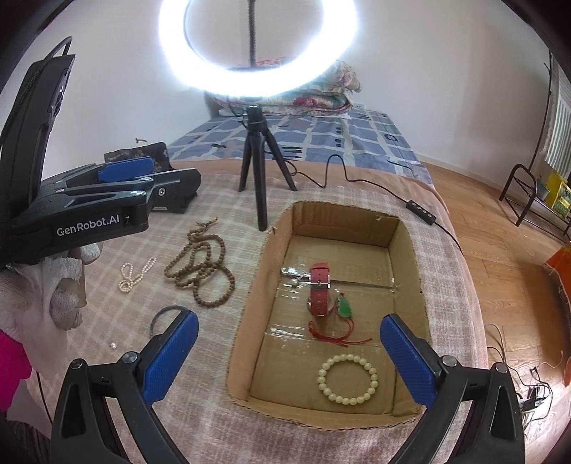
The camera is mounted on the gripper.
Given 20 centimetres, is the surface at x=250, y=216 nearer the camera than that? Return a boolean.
false
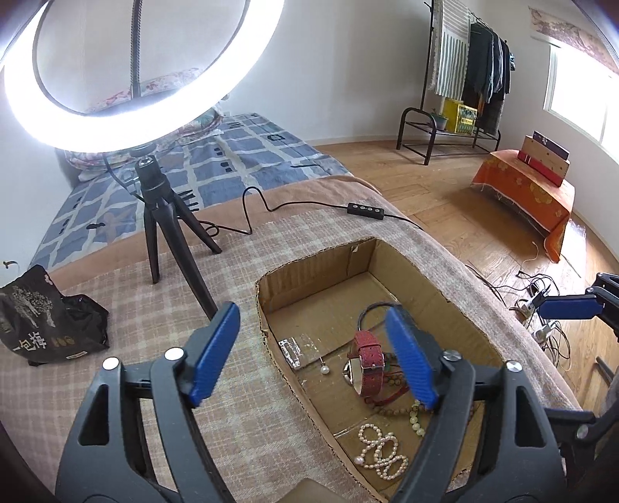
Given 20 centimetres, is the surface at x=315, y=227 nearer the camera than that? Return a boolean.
false
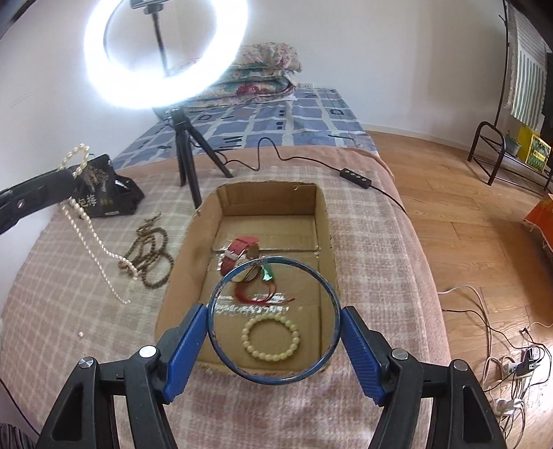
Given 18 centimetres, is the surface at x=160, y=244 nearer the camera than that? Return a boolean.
false
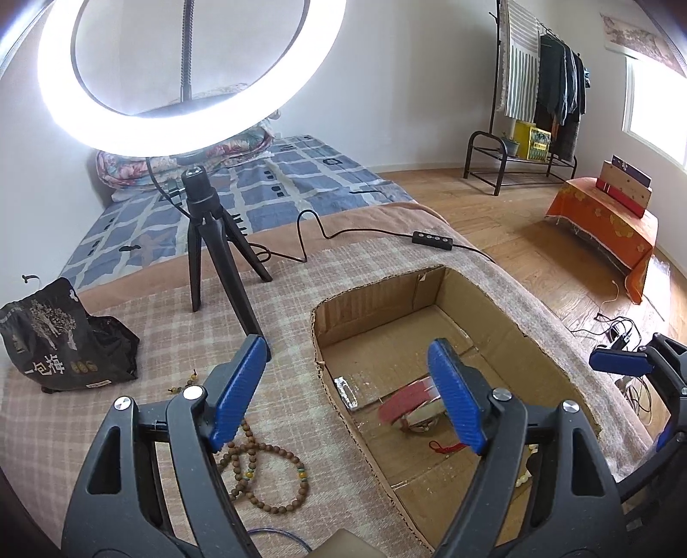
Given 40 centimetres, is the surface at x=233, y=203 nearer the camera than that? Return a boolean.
false
